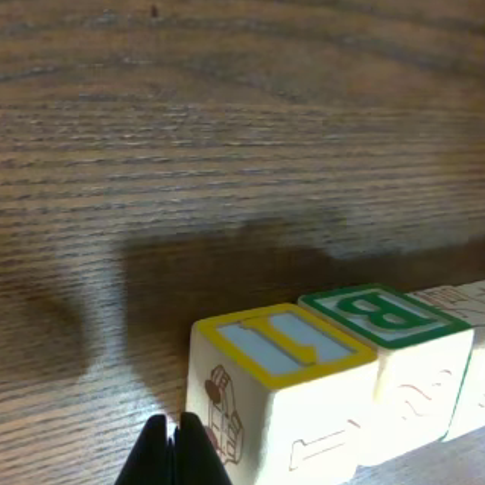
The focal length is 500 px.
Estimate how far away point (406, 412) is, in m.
0.112
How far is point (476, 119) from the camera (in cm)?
13.6
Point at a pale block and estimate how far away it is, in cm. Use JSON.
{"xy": [283, 371], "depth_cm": 9.4}
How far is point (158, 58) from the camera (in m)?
0.090
